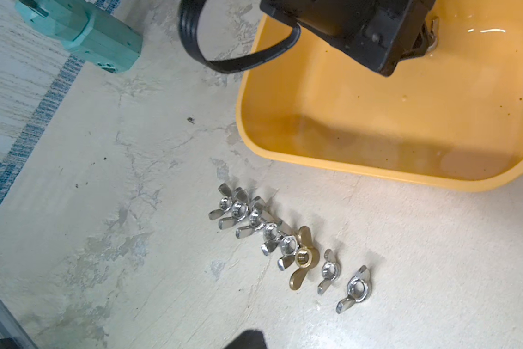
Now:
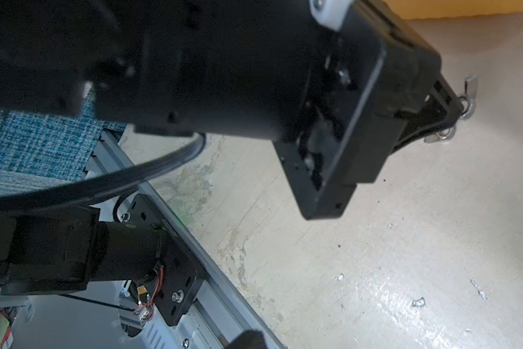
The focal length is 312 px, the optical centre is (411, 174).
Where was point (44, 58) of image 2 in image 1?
moved
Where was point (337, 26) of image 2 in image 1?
moved
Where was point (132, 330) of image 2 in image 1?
out of view
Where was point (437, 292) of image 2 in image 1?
out of view
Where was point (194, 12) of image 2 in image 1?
moved
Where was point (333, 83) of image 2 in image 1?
moved
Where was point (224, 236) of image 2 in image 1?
out of view
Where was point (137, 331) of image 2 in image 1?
out of view
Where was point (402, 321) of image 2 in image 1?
out of view
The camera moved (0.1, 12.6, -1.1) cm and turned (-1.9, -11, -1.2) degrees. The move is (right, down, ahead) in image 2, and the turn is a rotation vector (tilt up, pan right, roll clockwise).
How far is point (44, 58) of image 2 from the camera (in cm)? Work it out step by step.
Same point in image 1: it moved, so can't triangulate
Estimated depth: about 7.3 cm
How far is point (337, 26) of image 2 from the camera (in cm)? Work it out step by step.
Same point in image 1: it moved, so can't triangulate
Estimated depth: about 10.7 cm
